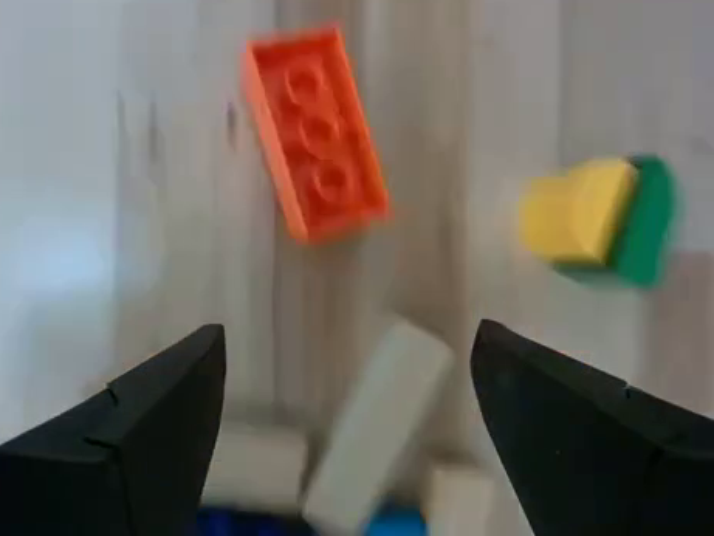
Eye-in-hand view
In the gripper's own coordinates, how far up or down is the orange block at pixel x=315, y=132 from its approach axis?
39 mm up
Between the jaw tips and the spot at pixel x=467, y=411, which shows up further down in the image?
the spot at pixel x=467, y=411
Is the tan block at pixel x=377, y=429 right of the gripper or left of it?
right
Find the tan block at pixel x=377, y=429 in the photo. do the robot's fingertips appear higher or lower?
higher
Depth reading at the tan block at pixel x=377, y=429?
178 mm
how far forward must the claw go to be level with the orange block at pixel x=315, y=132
75 mm
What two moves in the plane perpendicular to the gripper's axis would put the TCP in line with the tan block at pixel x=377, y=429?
17 mm right, then 62 mm down
